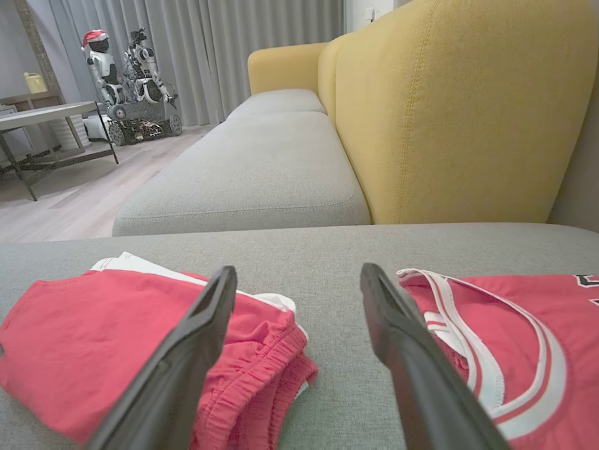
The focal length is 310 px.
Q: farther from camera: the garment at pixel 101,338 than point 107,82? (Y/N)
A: N
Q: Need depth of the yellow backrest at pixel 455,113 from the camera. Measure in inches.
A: Approx. 18.8 inches
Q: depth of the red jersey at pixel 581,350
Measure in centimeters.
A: Approx. 19.7 centimeters
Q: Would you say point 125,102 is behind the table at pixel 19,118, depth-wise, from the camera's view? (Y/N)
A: Y
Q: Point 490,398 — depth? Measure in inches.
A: Approx. 6.8 inches
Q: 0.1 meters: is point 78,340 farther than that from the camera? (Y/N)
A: Y
